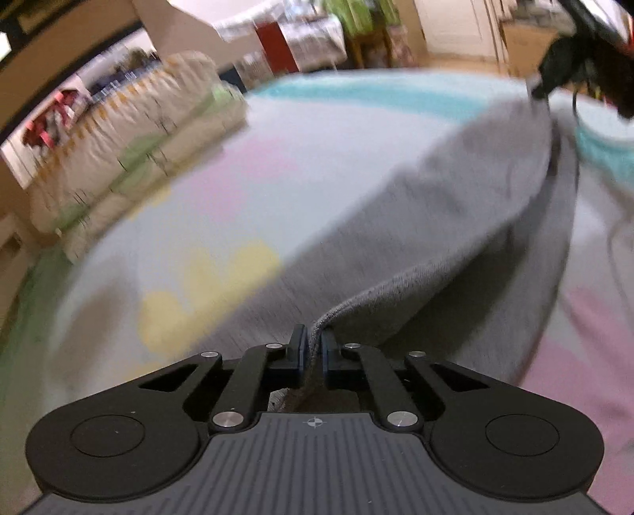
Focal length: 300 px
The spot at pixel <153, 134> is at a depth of 576 millimeters.
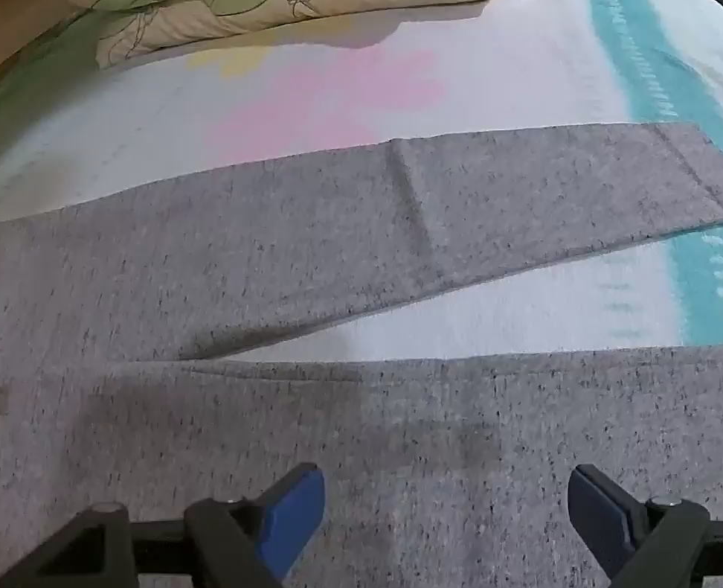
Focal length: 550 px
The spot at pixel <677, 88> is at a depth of 420 millimeters.
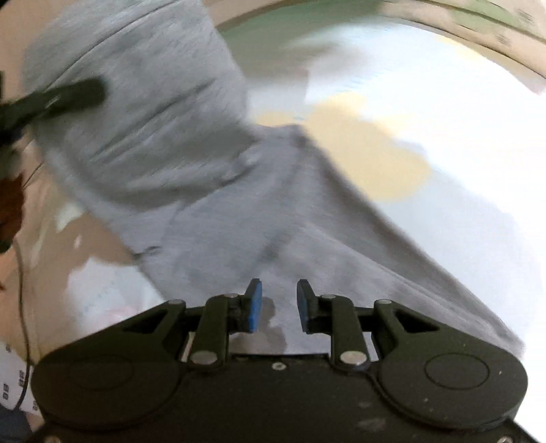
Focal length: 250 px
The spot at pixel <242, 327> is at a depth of 92 millimeters.
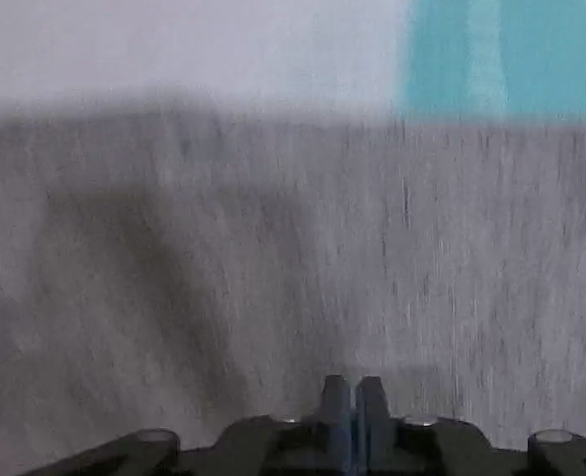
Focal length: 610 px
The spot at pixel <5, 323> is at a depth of 180 millimeters.
